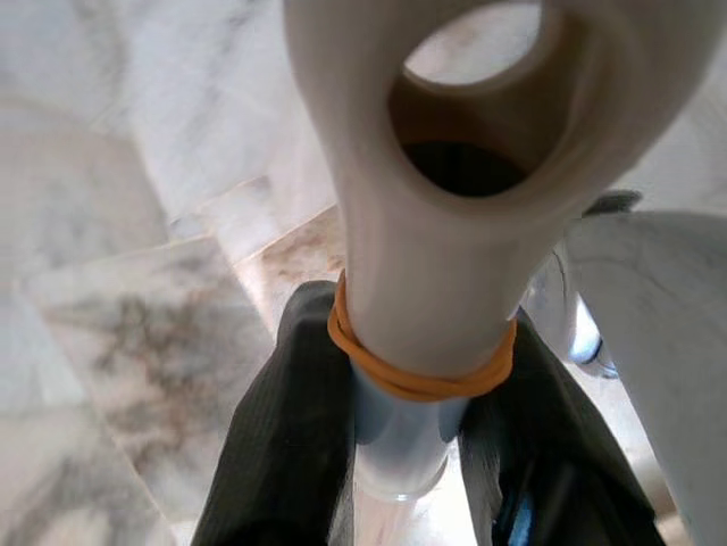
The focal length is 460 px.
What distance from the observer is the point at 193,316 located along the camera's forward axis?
2.372ft

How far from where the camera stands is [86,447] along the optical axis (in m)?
0.784

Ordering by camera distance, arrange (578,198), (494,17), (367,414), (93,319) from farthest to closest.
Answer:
(93,319) → (494,17) → (578,198) → (367,414)

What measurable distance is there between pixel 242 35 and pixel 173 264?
0.349 m

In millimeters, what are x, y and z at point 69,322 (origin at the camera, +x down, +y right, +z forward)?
(82, -485, 756)

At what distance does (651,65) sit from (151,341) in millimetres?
762

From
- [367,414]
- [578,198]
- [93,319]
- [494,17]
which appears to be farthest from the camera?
[93,319]

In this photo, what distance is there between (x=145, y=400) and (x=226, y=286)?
24.5 cm

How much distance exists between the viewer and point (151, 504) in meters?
0.786

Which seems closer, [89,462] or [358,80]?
[358,80]

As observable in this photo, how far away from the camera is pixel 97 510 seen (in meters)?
0.801

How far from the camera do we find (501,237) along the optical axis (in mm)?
87

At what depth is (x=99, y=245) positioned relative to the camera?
2.389ft

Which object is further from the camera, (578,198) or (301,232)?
(301,232)

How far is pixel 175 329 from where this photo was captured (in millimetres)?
730

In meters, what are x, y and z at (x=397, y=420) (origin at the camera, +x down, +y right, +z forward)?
(0.023, 0.005, 0.073)

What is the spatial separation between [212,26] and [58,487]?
2.624ft

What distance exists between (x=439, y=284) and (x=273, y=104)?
63.8cm

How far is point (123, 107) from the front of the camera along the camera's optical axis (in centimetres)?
69.6

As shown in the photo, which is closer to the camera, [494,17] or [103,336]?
[494,17]

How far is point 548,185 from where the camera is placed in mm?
94

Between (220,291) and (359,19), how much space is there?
652mm

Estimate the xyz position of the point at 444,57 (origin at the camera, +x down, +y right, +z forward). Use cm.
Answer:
(-29.1, 10.7, 62.6)
